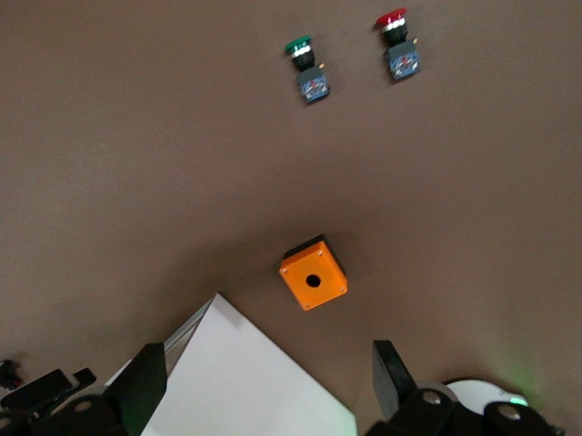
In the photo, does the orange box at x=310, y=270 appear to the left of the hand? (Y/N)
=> N
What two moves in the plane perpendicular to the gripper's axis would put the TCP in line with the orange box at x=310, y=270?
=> The gripper should go 3.9 centimeters right and 5.3 centimeters down.
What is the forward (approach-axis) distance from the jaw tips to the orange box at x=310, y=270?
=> Looks like 34.0 centimeters.
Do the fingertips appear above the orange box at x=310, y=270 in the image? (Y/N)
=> N.
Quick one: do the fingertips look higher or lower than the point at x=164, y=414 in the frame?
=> In the frame, the fingertips appear higher than the point at x=164, y=414.
